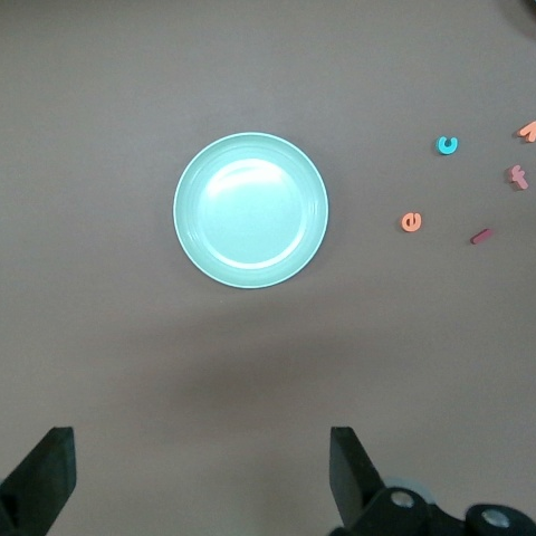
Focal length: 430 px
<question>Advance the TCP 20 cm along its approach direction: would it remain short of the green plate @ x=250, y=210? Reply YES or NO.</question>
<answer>YES</answer>
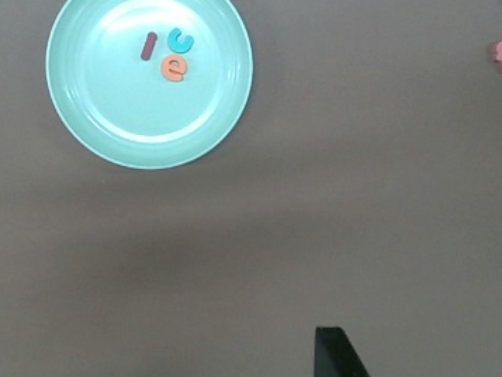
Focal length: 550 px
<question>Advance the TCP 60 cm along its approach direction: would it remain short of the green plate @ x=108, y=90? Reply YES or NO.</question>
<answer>NO</answer>
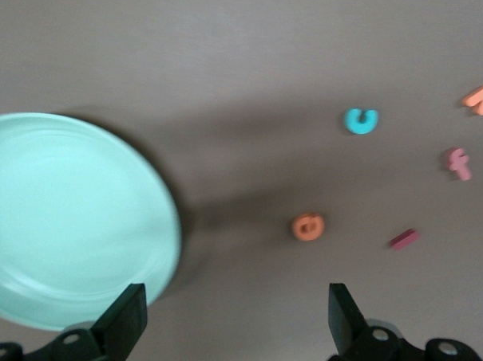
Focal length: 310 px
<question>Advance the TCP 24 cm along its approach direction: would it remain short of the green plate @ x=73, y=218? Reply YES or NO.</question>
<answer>NO</answer>
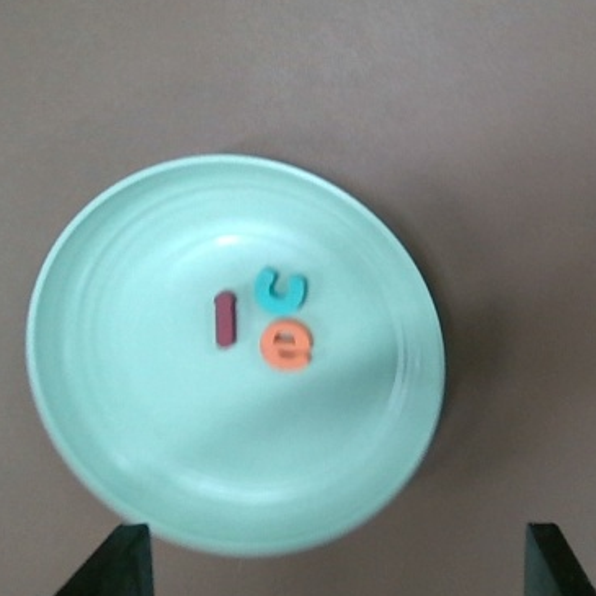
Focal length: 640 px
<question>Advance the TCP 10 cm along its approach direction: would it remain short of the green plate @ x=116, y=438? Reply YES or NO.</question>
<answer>YES</answer>
